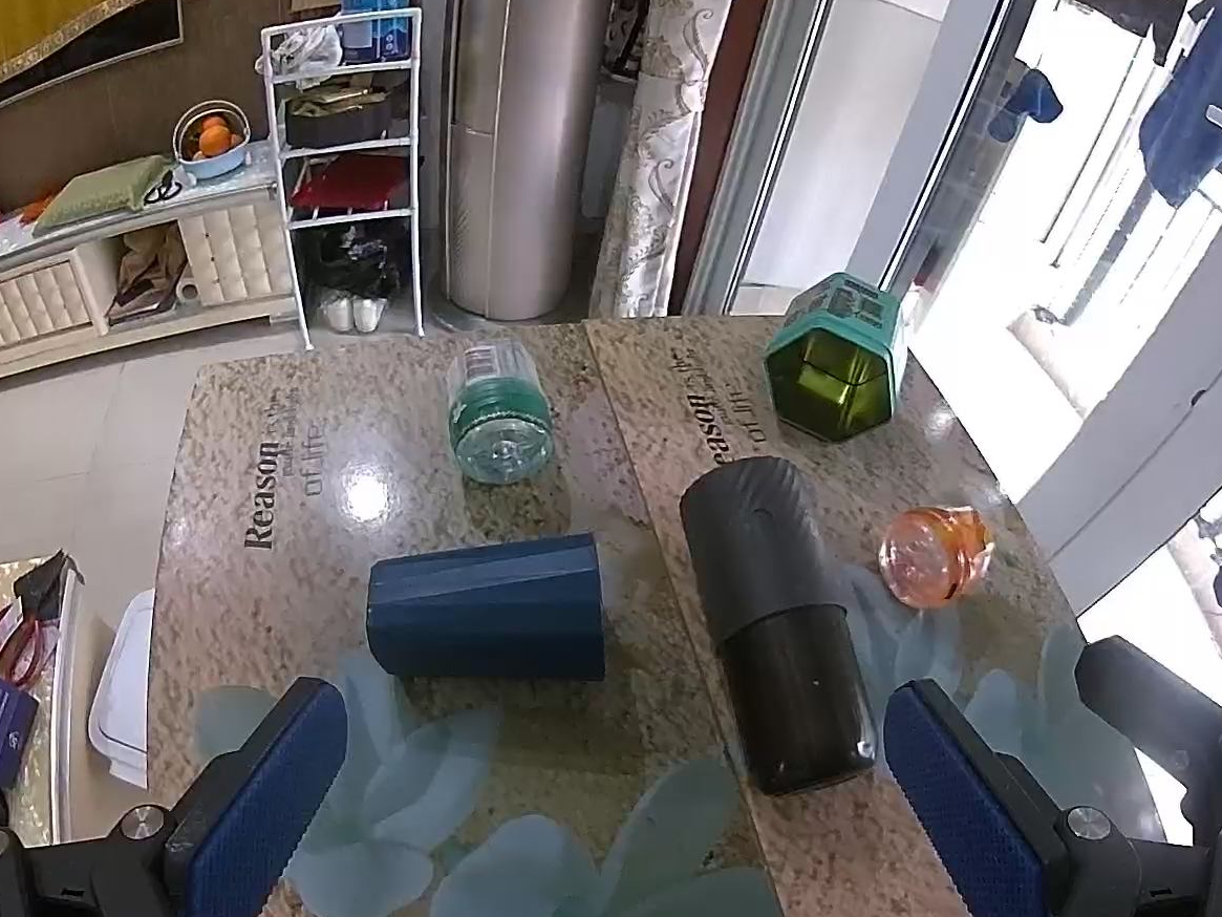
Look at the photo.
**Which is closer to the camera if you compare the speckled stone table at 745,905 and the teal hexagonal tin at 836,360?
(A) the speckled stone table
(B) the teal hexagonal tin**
(A) the speckled stone table

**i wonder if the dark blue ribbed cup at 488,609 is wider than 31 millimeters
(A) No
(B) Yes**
(B) Yes

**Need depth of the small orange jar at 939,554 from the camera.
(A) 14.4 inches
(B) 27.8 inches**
(A) 14.4 inches

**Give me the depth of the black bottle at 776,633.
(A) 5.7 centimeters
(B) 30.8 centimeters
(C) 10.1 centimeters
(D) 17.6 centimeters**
(B) 30.8 centimeters

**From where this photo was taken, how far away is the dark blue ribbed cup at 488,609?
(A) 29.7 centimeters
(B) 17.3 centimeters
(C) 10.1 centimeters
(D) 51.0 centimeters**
(A) 29.7 centimeters

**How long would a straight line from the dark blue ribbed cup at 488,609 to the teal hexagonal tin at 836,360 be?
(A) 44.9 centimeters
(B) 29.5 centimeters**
(B) 29.5 centimeters

